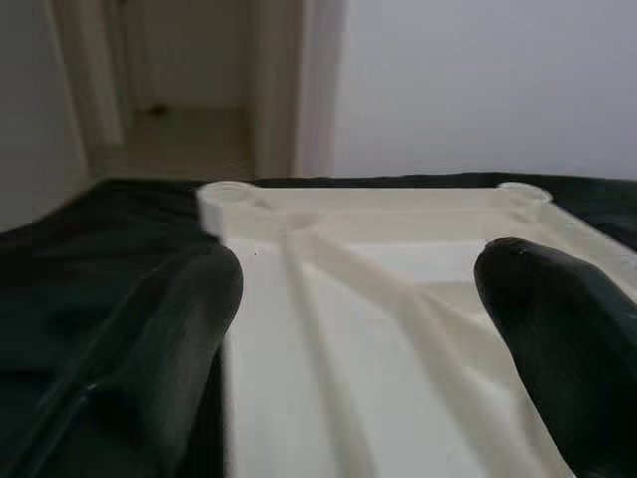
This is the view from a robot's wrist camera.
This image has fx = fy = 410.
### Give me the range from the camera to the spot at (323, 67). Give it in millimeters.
461 mm

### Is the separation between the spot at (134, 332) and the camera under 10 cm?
yep

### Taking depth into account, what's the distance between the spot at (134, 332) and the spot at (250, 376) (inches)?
6.1 in

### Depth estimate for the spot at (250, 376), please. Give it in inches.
8.0 in

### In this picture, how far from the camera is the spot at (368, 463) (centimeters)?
17.7 cm

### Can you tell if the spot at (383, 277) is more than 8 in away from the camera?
yep

